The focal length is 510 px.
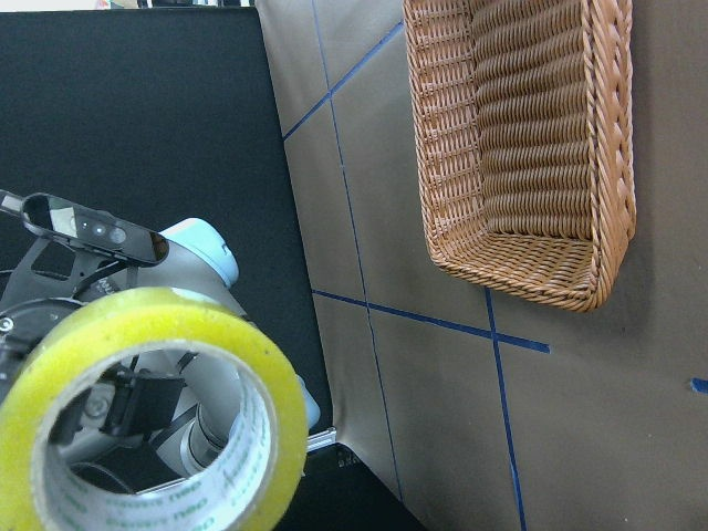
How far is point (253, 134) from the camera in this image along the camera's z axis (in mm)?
1307

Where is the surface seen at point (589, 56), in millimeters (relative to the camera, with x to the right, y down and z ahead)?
(147, -131, 322)

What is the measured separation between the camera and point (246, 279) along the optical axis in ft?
4.348

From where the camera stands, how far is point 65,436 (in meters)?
0.229

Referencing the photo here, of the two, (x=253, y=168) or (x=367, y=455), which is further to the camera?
(x=253, y=168)

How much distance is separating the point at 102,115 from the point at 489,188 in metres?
1.017

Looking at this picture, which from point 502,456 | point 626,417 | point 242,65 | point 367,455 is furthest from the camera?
point 242,65

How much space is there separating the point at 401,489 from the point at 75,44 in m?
1.204

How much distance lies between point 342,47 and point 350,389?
749 millimetres

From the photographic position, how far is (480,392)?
0.658m

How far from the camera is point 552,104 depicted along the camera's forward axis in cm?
43.4

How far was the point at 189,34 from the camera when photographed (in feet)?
4.066

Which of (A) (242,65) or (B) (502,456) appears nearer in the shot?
(B) (502,456)

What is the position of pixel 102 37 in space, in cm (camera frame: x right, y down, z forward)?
(-58.5, -52.5, 117.9)

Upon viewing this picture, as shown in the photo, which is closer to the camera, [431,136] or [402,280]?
[431,136]

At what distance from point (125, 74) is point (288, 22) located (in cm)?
42.0

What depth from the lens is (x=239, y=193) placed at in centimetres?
130.6

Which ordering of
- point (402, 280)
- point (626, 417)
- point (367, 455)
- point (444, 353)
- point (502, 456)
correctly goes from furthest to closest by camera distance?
point (367, 455) > point (402, 280) > point (444, 353) > point (502, 456) > point (626, 417)

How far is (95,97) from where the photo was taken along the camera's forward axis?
1.183 metres

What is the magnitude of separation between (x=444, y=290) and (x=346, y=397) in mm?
634

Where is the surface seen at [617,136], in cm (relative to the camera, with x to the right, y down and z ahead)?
(18.6, -9.0, 36.2)

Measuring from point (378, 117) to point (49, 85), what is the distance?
838 mm

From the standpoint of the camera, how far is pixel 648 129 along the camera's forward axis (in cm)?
36.6
